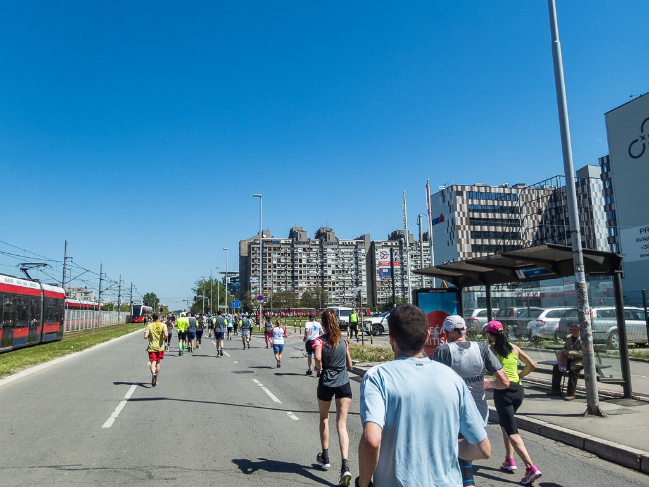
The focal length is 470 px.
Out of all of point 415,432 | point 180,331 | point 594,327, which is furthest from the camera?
point 180,331

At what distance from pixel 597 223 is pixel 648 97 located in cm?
3814

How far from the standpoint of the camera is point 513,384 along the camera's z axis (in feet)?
17.9

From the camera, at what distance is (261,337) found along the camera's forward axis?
4041 cm

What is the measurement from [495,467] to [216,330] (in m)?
16.7

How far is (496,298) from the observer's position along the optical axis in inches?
523

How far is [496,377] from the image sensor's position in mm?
4891

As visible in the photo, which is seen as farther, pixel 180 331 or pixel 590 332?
pixel 180 331

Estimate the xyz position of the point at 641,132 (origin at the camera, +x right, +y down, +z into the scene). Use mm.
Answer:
(29903, -10526, 44688)

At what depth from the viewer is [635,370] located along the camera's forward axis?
1438cm

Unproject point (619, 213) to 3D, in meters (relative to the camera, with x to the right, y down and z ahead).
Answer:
(28.79, -2.97, 46.16)

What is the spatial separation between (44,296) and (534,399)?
26.9 m

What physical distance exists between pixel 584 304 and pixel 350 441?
16.8 ft

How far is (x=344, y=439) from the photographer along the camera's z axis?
5.27m

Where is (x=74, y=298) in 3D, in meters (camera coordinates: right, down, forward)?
(-27.19, 5.99, 51.44)

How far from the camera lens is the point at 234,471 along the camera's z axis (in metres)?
5.50

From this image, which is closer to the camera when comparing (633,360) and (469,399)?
(469,399)

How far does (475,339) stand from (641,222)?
39428mm

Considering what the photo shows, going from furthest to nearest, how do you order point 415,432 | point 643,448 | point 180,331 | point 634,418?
point 180,331
point 634,418
point 643,448
point 415,432

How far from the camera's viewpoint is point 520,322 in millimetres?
12641

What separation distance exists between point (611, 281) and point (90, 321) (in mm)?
59059

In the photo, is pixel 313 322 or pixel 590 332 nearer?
pixel 590 332

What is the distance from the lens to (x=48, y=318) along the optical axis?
93.6ft
